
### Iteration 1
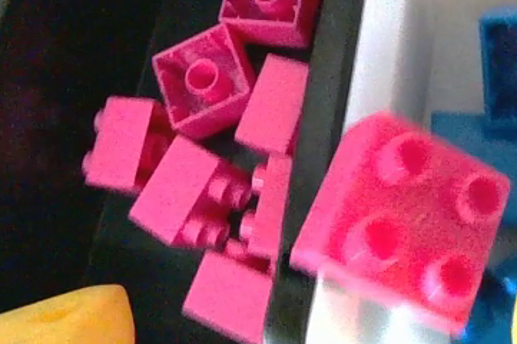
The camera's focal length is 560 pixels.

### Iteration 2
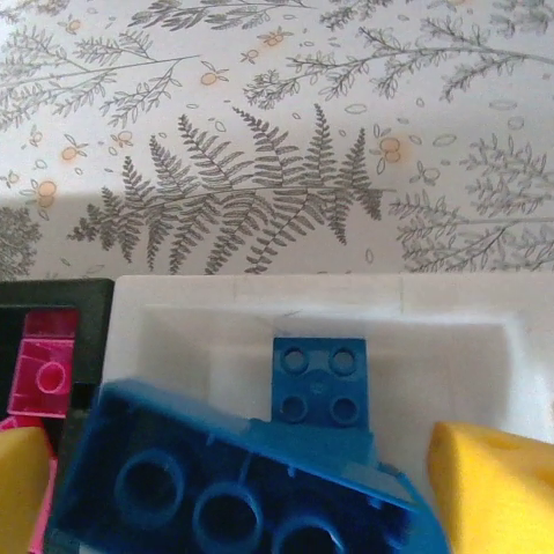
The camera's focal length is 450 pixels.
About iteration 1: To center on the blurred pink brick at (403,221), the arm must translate right.
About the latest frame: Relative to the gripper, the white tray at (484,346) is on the right.

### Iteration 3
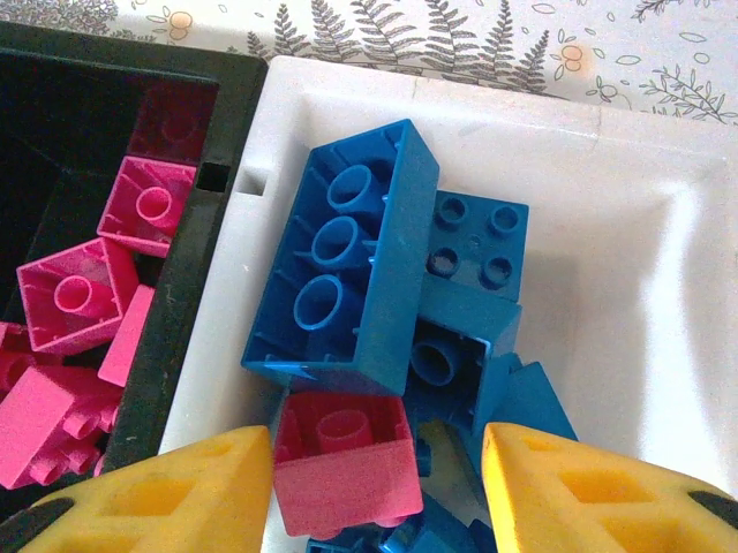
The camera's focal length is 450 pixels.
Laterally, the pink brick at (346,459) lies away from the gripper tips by 7 millimeters to the left.
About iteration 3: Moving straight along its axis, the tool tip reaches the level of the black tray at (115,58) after 66 millimeters.
